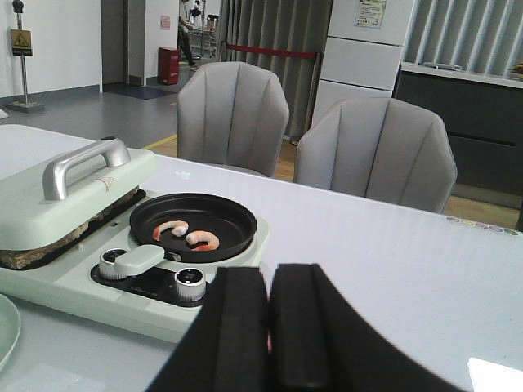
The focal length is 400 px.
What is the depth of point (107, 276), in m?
0.417
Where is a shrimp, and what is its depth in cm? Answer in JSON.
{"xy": [198, 236], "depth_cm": 51.4}
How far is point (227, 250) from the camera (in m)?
0.471
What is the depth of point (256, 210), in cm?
76.1
